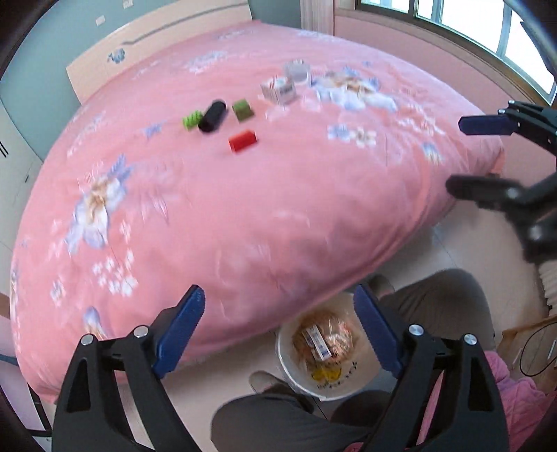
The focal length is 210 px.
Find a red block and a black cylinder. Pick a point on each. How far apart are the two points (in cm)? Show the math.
Red block: at (243, 140), depth ~ 30.9 cm
Black cylinder: at (212, 116), depth ~ 34.7 cm
Difference across the image ~ 10.4 cm
Depth difference = 34.7 - 30.9 = 3.8 cm
Distance = sqrt(difference across the image**2 + depth difference**2) = sqrt(10.4**2 + 3.8**2) = 11.1 cm
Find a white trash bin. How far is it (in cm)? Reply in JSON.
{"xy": [344, 387], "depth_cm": 37.5}
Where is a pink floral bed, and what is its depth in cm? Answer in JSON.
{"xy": [208, 208], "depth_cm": 26.0}
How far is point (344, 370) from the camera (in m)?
0.463
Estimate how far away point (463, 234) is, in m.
0.752
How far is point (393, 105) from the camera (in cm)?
36.0
